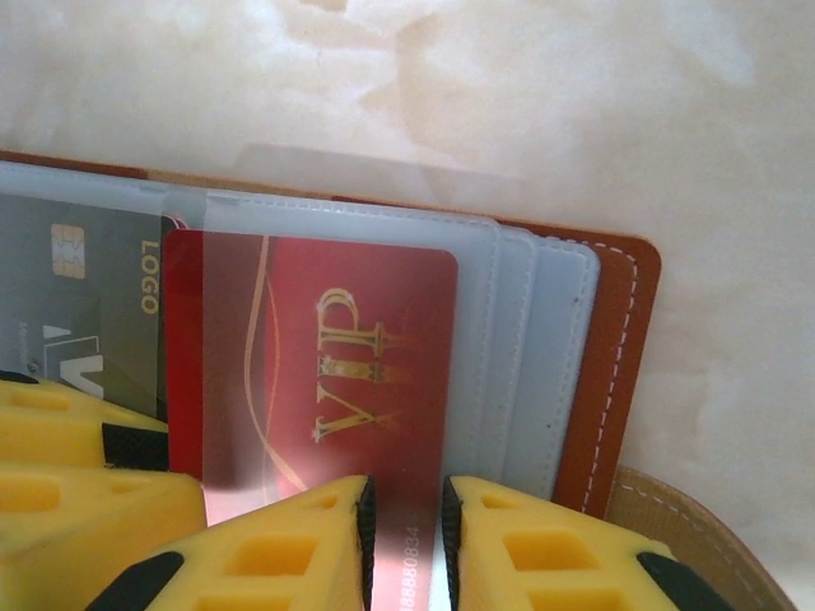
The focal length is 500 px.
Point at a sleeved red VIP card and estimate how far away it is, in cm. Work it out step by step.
Position in the image: (310, 344)
Edges: (170, 410), (444, 432)
Span in pixels = sqrt((444 - 170)**2 + (432 - 410)**2) = 275 px
Physical span ~ 5.3 cm
Distance from the camera = focal length * physical span / span in pixels = 500 * 5.3 / 275 = 9.6 cm
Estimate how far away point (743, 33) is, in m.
0.08
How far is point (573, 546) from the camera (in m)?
0.07
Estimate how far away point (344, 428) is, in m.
0.09
